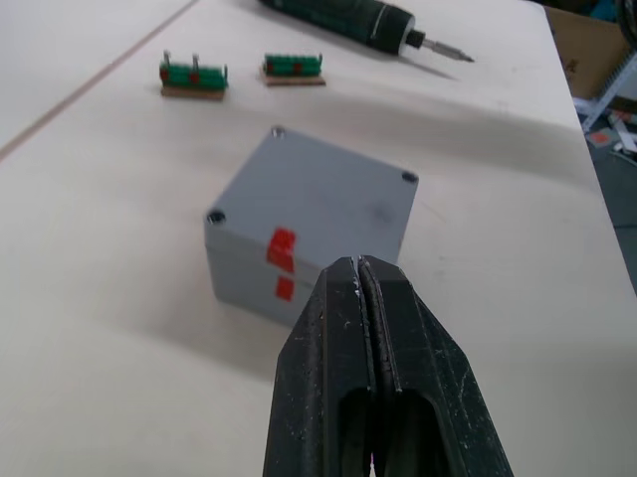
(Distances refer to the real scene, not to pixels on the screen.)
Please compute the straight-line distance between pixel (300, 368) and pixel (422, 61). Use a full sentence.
From pixel (300, 368) to pixel (422, 61) it is 39.2cm.
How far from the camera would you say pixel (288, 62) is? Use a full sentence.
Pixel (288, 62) lies at roughly 31.1cm from the camera.
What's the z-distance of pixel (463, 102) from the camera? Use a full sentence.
Along the camera's viewing axis, pixel (463, 102) is 34.9cm out.
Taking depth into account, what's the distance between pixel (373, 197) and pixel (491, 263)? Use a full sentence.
Pixel (373, 197) and pixel (491, 263) sit about 10.4cm from each other.
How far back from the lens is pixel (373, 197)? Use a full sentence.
From where the picture was taken, pixel (373, 197) is about 17.3cm away.
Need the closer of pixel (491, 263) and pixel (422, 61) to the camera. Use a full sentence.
The nearer to the camera, of pixel (491, 263) and pixel (422, 61), is pixel (491, 263).
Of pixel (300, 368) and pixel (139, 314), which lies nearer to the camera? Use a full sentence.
Of the two, pixel (300, 368) and pixel (139, 314), the one nearest the camera is pixel (300, 368).
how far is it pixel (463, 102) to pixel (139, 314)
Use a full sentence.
The distance separating pixel (463, 102) and pixel (139, 314) is roughly 31.3cm.
